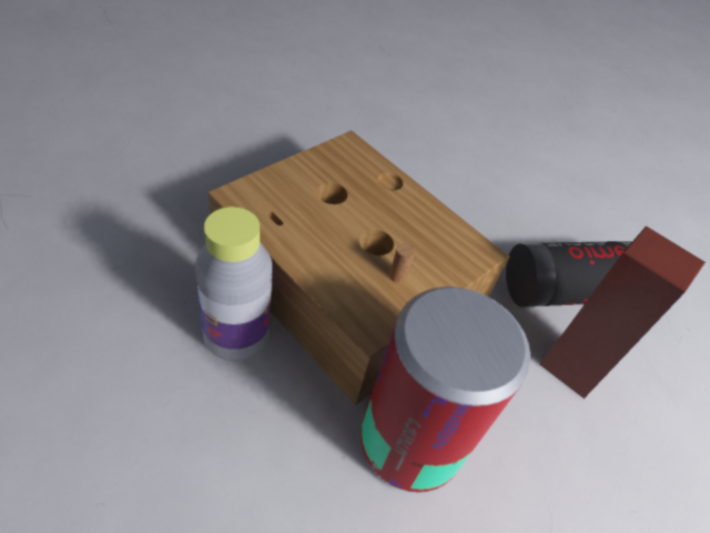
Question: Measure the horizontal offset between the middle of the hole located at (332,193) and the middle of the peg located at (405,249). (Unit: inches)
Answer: 3.4 inches

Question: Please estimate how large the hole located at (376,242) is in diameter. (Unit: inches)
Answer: 0.9 inches

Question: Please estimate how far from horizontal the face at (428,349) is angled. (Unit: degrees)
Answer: 0 deg

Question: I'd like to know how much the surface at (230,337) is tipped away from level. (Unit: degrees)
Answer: 90 deg

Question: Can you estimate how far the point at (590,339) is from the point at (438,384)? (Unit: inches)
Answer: 6.4 inches

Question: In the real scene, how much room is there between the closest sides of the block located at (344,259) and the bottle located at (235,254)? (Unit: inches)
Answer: 0.3 inches

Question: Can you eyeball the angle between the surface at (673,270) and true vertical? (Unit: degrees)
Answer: 90 deg

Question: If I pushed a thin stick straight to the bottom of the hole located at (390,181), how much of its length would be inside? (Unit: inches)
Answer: 0.2 inches

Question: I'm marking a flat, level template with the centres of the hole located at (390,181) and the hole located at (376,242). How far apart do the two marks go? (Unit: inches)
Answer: 2.6 inches

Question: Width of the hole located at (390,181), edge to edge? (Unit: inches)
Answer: 0.8 inches

